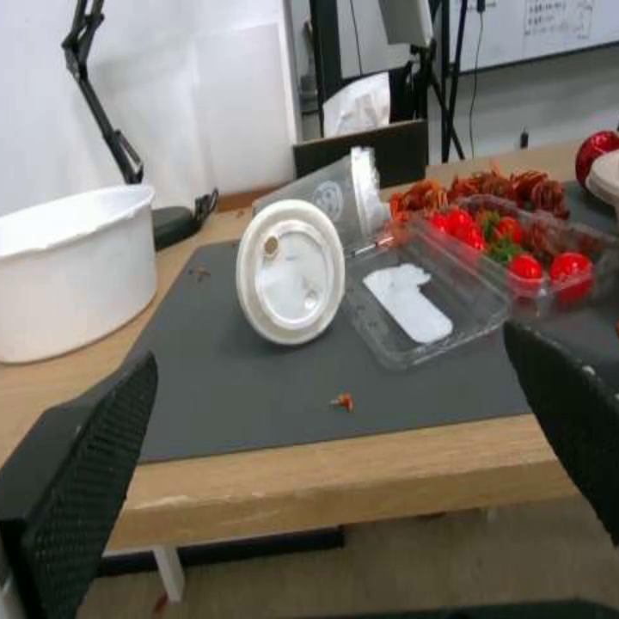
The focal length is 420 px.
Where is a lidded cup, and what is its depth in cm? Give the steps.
Location: (291, 272)
Endpoints: (235, 272), (345, 272)
Apparent size = 345 - 235 = 110 px
Actual size ≈ 8.9 cm
Depth = focal length * actual size / apparent size = 420 * 8.9 / 110 = 34.0 cm
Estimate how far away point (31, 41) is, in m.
0.765
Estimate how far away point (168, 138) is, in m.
0.819
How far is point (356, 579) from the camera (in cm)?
104.4
